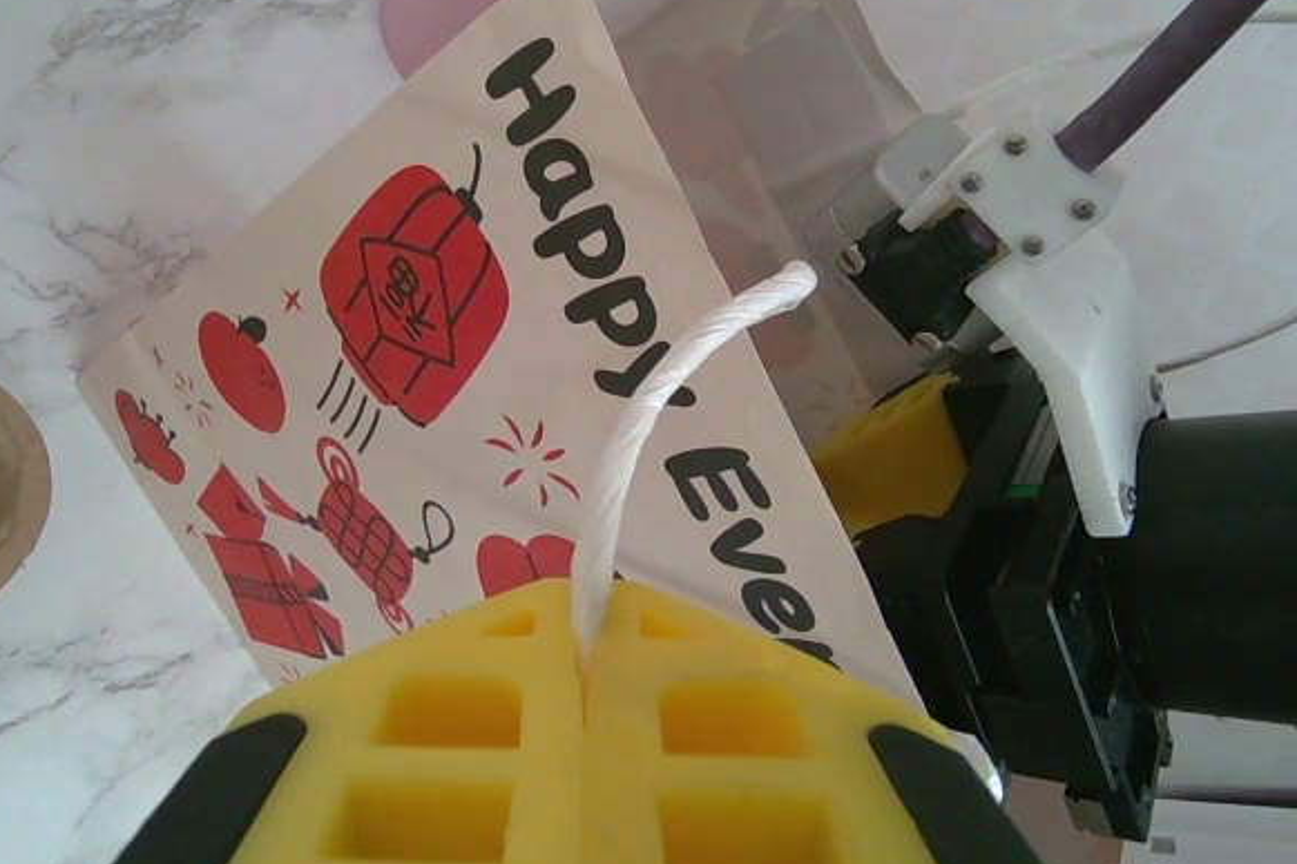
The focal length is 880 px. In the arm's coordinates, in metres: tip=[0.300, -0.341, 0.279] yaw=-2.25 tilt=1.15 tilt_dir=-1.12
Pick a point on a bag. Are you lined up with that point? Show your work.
Bag: at (362, 414)
Going straight down, the gripper lands at: (5, 716)
Offset right in the image ≈ 0.028 m
Offset up in the image ≈ 0.066 m
Image right, in the arm's axes = (cos(yaw), sin(yaw)) = (cos(-2.25), sin(-2.25)) = (-0.628, -0.778)
Image up, in the arm's axes = (-sin(yaw), cos(yaw)) = (0.778, -0.628)
Move = offset right × image right + offset up × image up = 0.028 × (-0.628, -0.778) + 0.066 × (0.778, -0.628) = (0.034, -0.063) m
New position = tip + move = (0.300, -0.341) + (0.034, -0.063) = (0.334, -0.404) m
Length of the move = √(0.034² + (-0.063)²) = 0.072 m
Lined up (within 0.02 m)? 0.072 ≥ 0.02, so no
